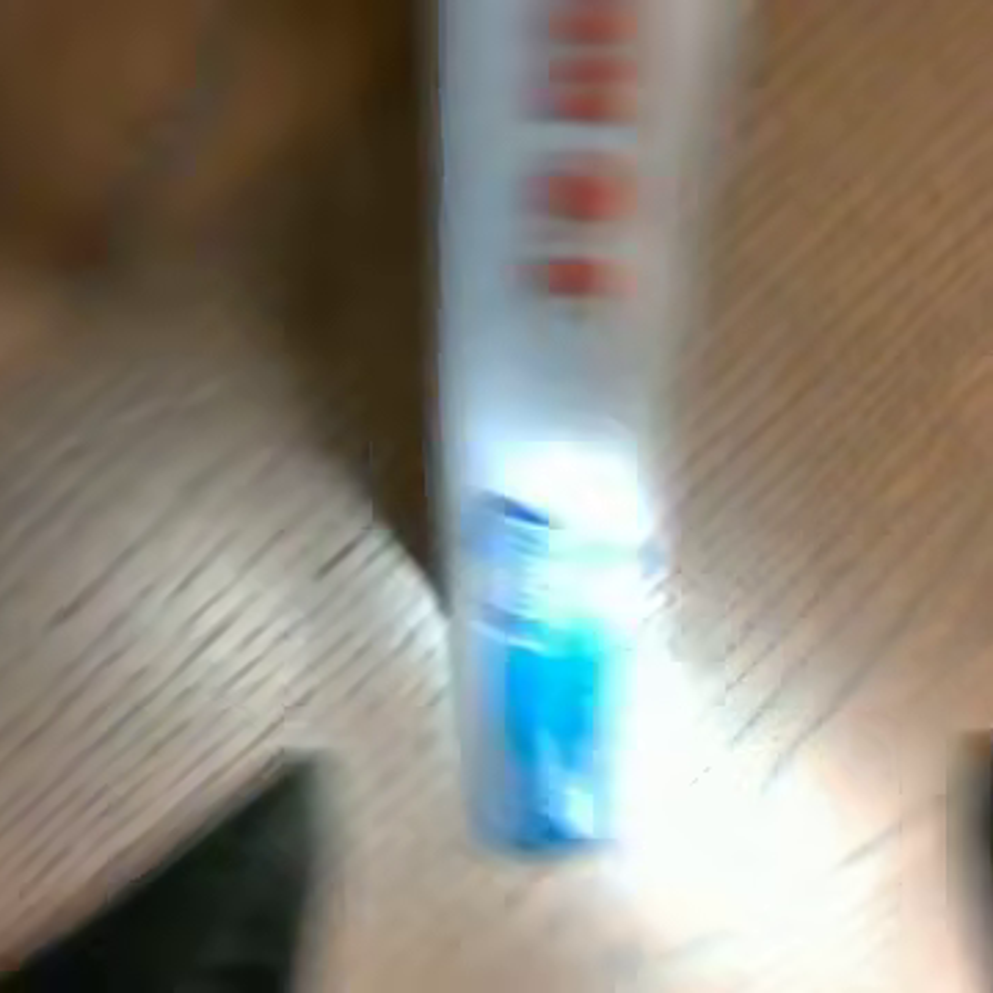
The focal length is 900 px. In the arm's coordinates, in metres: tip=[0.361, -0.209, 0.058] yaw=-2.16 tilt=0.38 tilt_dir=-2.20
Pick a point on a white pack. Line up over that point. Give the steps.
White pack: pixel (542, 497)
Spot straight below the gripper: (484, 540)
Offset right in the picture ≈ 0.006 m
Offset up in the picture ≈ 0.016 m
Picture right, in the arm's axes = (cos(yaw), sin(yaw)) = (cos(-2.16), sin(-2.16)) = (-0.556, -0.831)
Picture up, in the arm's axes = (-sin(yaw), cos(yaw)) = (0.831, -0.556)
Move = offset right × picture right + offset up × picture up = 0.006 × (-0.556, -0.831) + 0.016 × (0.831, -0.556) = (0.010, -0.014) m
New position = tip + move = (0.361, -0.209) + (0.010, -0.014) = (0.371, -0.223) m
Length of the move = √(0.010² + (-0.014)²) = 0.017 m
Lined up before moving (within 0.02 m)? 0.017 < 0.02, so yes
